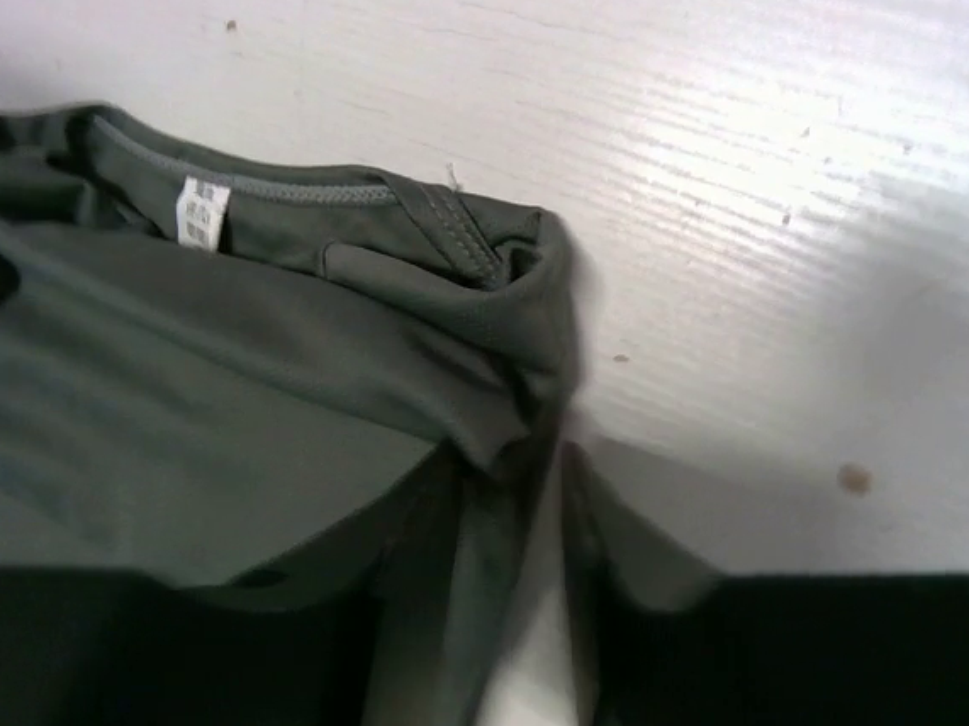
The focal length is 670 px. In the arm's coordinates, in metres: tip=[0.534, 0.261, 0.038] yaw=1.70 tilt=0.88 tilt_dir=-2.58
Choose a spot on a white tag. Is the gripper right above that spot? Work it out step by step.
White tag: at (201, 204)
Where the gripper would land: (528, 450)
Error right in the image: about -0.110 m
Error up in the image: about 0.064 m
Image right, in the arm's axes = (cos(yaw), sin(yaw)) = (cos(1.70), sin(1.70)) = (-0.129, 0.992)
Image up, in the arm's axes = (-sin(yaw), cos(yaw)) = (-0.992, -0.129)
Move = error right * image right + error up * image up = -0.110 * (-0.129, 0.992) + 0.064 * (-0.992, -0.129) = (-0.049, -0.117) m
Goal = tip + move = (0.534, 0.261) + (-0.049, -0.117) = (0.485, 0.144) m
Length of the move = sqrt((-0.049)^2 + (-0.117)^2) = 0.127 m
Lined up (within 0.02 m)? 0.127 >= 0.02, so no
